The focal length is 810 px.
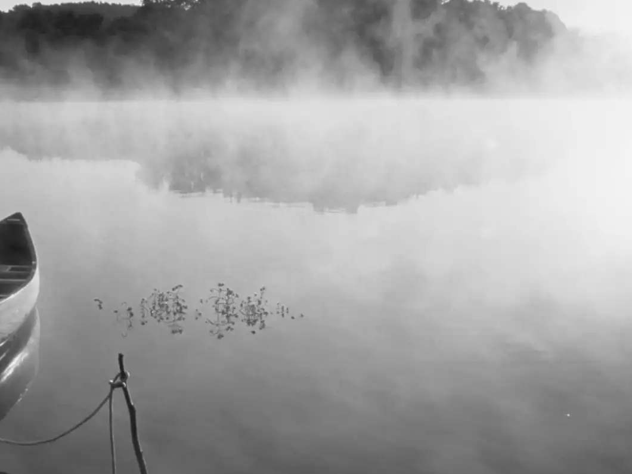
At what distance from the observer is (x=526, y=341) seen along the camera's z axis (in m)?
18.5

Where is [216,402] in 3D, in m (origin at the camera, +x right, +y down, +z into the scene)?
(-1.82, 3.01, 14.52)

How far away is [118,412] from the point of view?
1378 centimetres

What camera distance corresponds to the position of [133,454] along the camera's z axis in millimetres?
12352

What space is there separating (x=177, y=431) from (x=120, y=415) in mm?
1209

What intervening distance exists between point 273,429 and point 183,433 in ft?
4.88

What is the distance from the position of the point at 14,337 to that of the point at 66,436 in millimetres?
4977

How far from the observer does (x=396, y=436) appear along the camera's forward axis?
1320 cm

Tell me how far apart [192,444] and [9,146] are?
55.0 m

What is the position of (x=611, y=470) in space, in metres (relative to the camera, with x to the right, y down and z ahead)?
(4.39, 3.48, 12.17)

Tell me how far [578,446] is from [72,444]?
317 inches

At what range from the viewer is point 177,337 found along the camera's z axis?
60.2 feet

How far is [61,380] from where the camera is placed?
1542 centimetres

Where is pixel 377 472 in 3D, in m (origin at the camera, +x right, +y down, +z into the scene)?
(0.90, 3.48, 11.88)

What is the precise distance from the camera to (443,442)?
13.0m

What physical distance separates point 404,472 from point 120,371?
4428 mm

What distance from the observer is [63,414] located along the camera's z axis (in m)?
13.8

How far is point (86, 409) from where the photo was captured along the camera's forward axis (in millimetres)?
14006

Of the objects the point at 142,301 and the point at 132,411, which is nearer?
the point at 132,411
